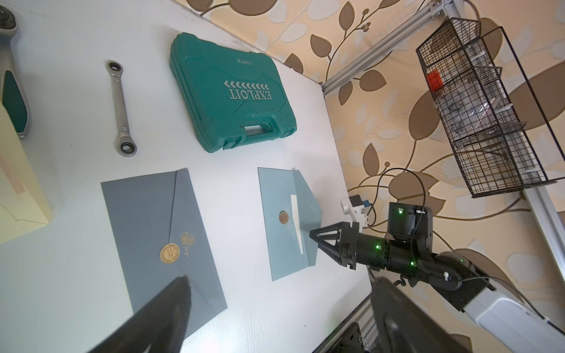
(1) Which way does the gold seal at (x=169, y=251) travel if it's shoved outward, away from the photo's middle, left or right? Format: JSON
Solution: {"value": "left"}
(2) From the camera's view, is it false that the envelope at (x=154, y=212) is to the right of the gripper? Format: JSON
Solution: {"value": "yes"}
